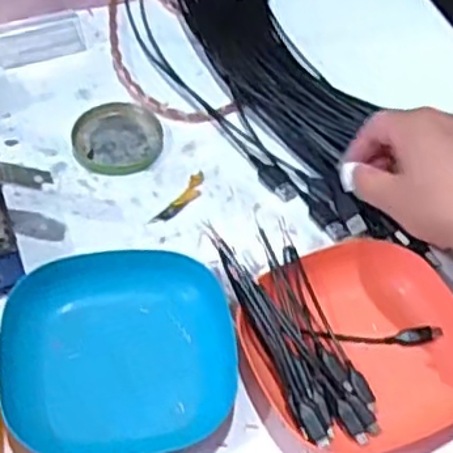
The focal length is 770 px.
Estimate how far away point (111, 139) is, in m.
0.584
